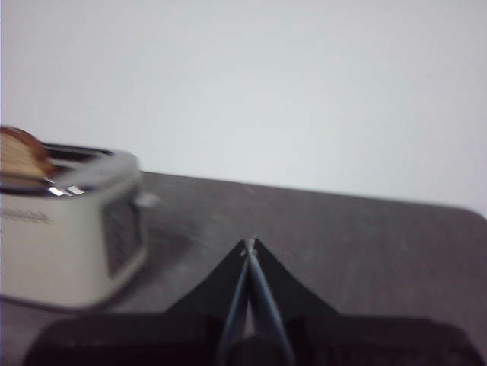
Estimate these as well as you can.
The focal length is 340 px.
Prompt: can u tell if the bread at pixel (23, 156) is left or right of gripper
Response: left

Prompt: how far do the fingers have to go forward to get to the toaster at pixel (69, 229)
(in m) No need to be exact.
Response: 0.23 meters

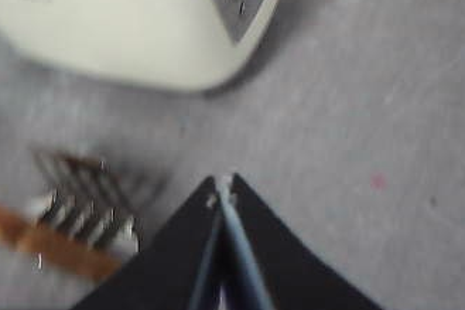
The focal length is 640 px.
Prompt: can u tell if the rack at pixel (88, 205) is left or right of gripper
Response: left

Prompt: how far do the fingers have to go forward to get to the rack at pixel (88, 205)
(in m) No need to be exact.
Response: 0.31 meters

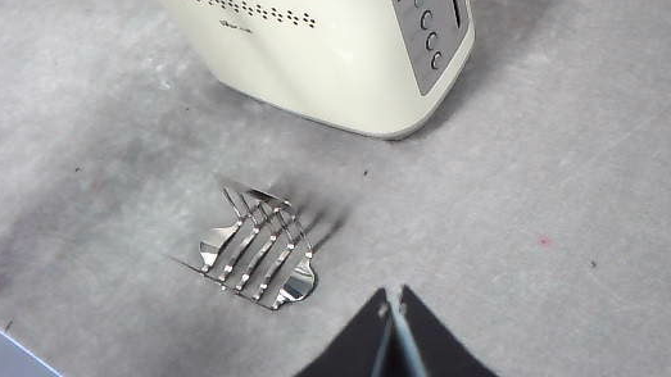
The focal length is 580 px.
Prompt: can u tell if the rack at pixel (257, 250) is left or right of gripper
Response: left

Prompt: how far do the fingers have to go forward to get to the rack at pixel (257, 250)
(in m) No need to be exact.
Response: 0.32 meters

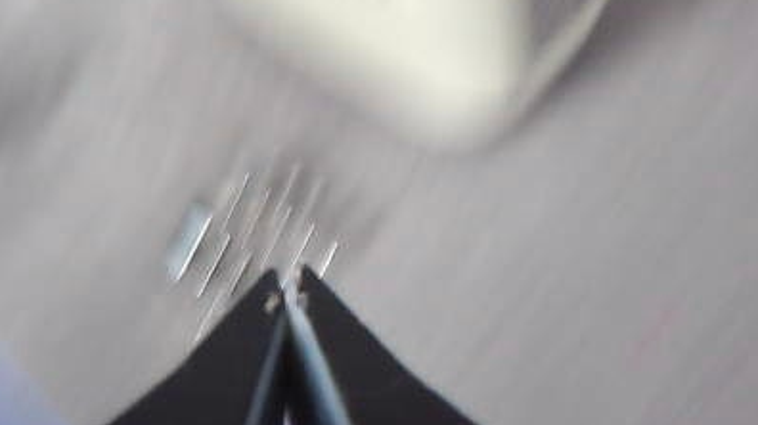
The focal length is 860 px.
Prompt: can u tell if the rack at pixel (255, 211) is left or right of gripper
Response: left

Prompt: how far do the fingers have to go forward to get to the rack at pixel (255, 211)
(in m) No need to be exact.
Response: 0.38 meters

